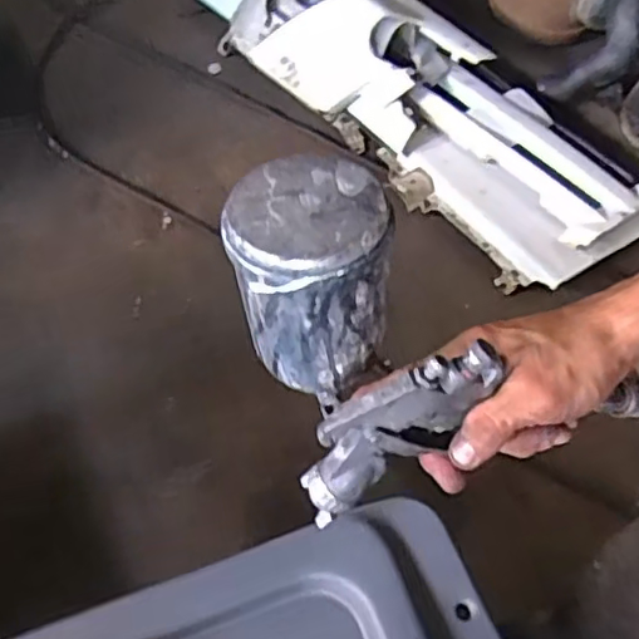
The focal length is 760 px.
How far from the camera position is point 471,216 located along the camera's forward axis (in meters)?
1.539

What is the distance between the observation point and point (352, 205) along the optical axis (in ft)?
1.128

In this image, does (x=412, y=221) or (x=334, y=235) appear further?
(x=412, y=221)

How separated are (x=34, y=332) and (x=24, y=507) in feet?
1.185

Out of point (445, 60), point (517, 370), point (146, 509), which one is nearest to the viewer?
point (517, 370)

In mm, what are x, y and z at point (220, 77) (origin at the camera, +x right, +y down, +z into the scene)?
(-233, -566, 1764)

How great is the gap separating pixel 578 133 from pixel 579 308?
1.374 m

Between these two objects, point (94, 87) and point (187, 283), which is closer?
point (187, 283)

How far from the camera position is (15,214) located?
1463mm

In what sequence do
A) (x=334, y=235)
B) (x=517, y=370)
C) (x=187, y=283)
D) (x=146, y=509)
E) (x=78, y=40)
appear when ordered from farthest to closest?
(x=78, y=40)
(x=187, y=283)
(x=146, y=509)
(x=517, y=370)
(x=334, y=235)

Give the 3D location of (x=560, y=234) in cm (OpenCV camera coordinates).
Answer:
(46.4, -16.5, 147.5)

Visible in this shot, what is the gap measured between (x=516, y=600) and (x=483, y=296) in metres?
0.655

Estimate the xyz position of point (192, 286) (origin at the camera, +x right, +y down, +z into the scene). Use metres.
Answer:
(-0.245, -0.063, 1.455)

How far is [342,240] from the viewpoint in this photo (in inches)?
13.08

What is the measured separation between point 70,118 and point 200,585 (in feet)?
4.523

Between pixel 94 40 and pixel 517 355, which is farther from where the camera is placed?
pixel 94 40

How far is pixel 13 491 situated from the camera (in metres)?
1.142

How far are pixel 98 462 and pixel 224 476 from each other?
200mm

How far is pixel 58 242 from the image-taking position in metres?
1.438

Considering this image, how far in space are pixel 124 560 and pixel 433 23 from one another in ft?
3.929

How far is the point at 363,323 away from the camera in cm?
37.0

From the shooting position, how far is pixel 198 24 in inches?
72.09

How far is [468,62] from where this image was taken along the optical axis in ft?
5.157
